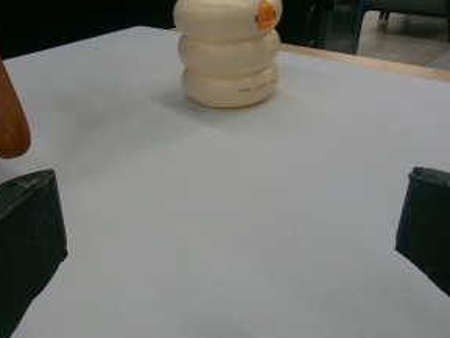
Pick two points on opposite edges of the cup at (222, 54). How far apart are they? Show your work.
Actual size ~ 9.5 cm
Endpoints: (178, 54), (276, 54)
Size in pixels = 276 - 178 = 98 px
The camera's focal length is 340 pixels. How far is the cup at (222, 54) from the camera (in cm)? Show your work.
Depth = focal length * actual size / size in pixels = 340 * 9.5 / 98 = 33.0 cm
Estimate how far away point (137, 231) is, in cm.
21.3
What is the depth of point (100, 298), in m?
0.17
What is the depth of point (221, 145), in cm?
28.9
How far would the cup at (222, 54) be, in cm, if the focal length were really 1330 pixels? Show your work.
Depth = focal length * actual size / size in pixels = 1330 * 9.5 / 98 = 128.9 cm
